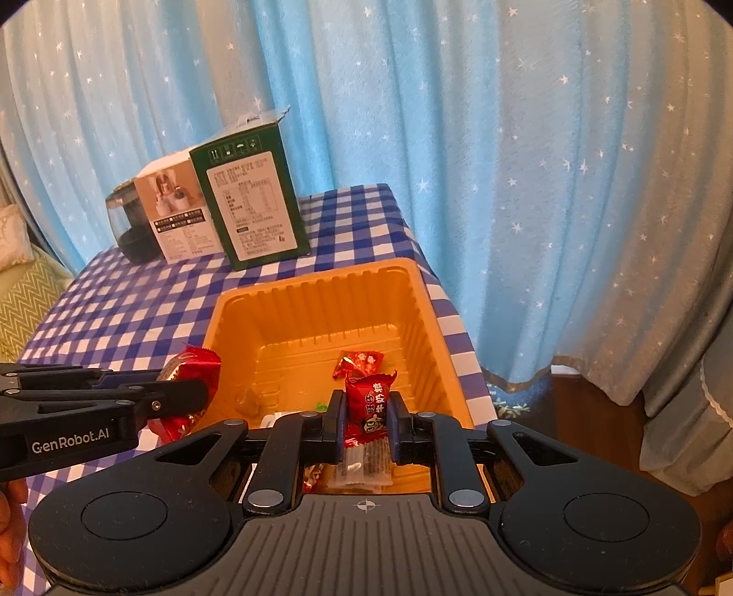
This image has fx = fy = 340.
Comparing the tray @ (321, 283) and pixel (427, 333), the more distant object is the tray @ (321, 283).
Checking the dark packet @ (366, 467) against the small red candy @ (368, 389), the one with less depth is the small red candy.
Measured from the camera, pixel (586, 272) is 79.0 cm away.
Measured in 3D, the distance from the tray @ (321, 283) to the dark packet @ (366, 467) is 19.0 cm.
From where the picture was taken, pixel (469, 266) is about 83.2 cm away.
